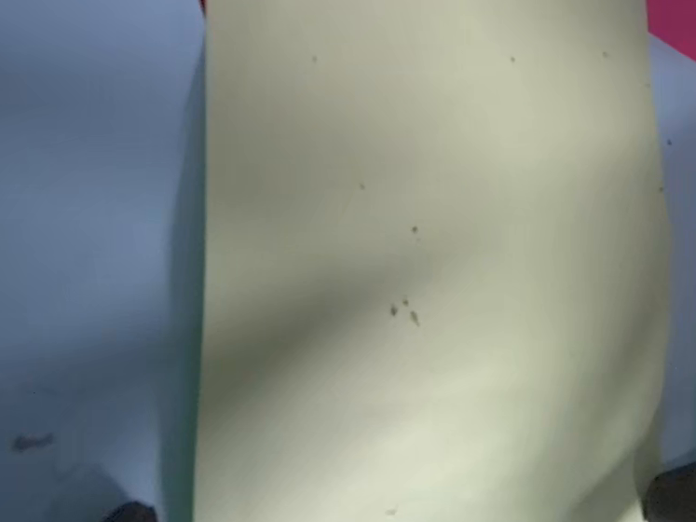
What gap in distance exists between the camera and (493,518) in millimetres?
147

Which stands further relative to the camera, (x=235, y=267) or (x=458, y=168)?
(x=458, y=168)

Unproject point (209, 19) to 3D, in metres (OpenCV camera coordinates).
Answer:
(-0.024, -0.040, 0.110)

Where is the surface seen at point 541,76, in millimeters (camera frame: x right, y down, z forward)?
(52, -46, 157)

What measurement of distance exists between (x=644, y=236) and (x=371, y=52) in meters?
0.109

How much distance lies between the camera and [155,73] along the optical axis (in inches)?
4.22

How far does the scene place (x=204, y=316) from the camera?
111 millimetres

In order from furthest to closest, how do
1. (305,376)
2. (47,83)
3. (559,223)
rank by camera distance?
(559,223) → (305,376) → (47,83)

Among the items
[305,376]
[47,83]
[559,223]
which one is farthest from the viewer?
[559,223]

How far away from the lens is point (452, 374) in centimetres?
13.8

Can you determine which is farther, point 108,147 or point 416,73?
point 416,73

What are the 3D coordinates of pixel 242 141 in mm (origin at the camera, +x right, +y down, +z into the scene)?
(-18, -21, 113)

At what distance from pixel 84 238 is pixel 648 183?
160mm

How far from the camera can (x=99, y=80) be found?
103mm

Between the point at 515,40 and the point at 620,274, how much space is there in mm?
71

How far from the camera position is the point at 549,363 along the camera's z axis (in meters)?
0.157

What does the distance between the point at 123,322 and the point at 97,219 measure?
1.6 cm

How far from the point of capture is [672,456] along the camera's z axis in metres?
0.196

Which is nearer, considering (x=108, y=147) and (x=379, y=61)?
(x=108, y=147)

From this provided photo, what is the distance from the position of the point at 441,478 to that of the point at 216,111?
0.084m

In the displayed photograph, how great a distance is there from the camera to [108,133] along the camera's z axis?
0.104 meters

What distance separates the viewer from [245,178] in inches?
4.47

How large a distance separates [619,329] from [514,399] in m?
0.047
